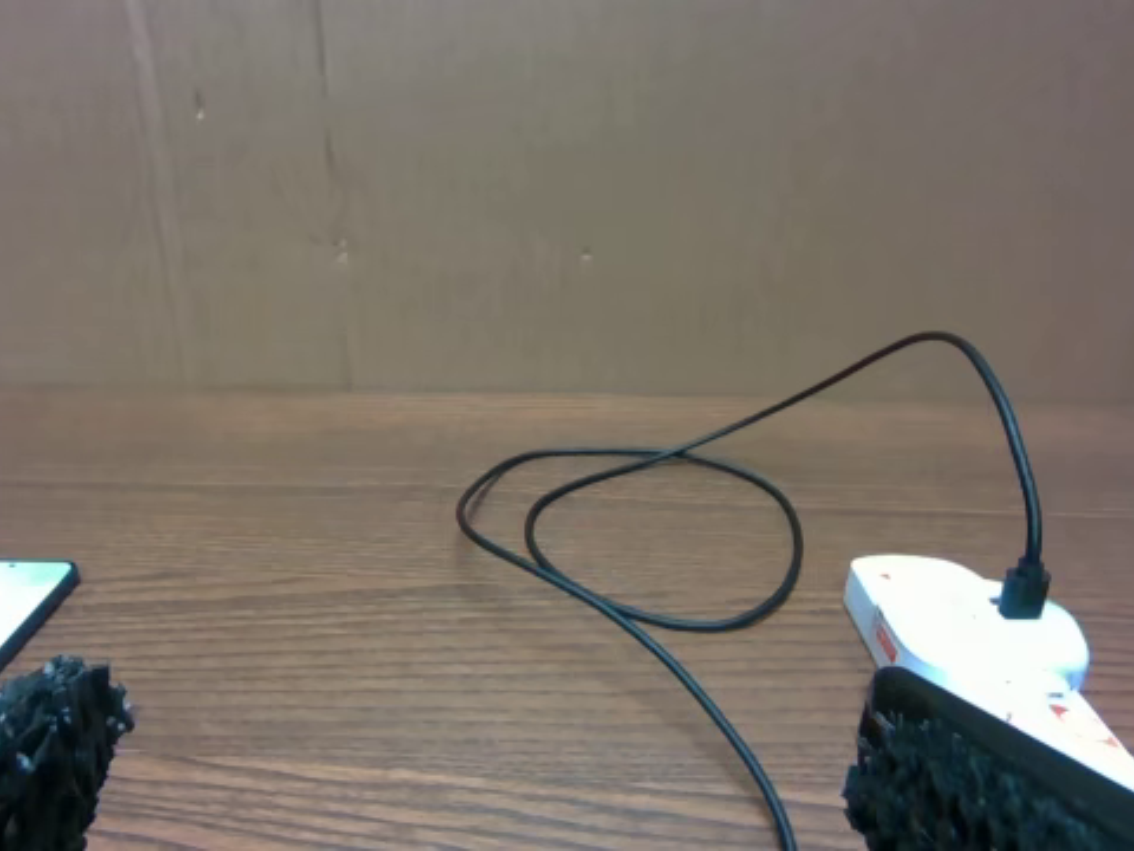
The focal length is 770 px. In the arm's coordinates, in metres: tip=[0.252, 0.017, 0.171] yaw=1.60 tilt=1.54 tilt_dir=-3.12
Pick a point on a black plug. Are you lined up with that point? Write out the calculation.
Black plug: at (1026, 587)
Where the gripper would land if lowered straight down: below the image
Offset right in the image ~ 0.204 m
Offset up in the image ~ 0.165 m
Image right, in the arm's axes = (cos(yaw), sin(yaw)) = (cos(1.60), sin(1.60)) = (-0.029, 1.000)
Image up, in the arm's axes = (-sin(yaw), cos(yaw)) = (-1.000, -0.029)
Move = offset right * image right + offset up * image up = 0.204 * (-0.029, 1.000) + 0.165 * (-1.000, -0.029) = (-0.171, 0.199) m
New position = tip + move = (0.252, 0.017) + (-0.171, 0.199) = (0.081, 0.216) m
Length of the move = sqrt((-0.171)**2 + 0.199**2) = 0.262 m
Lined up (within 0.02 m)? 0.262 >= 0.02, so no
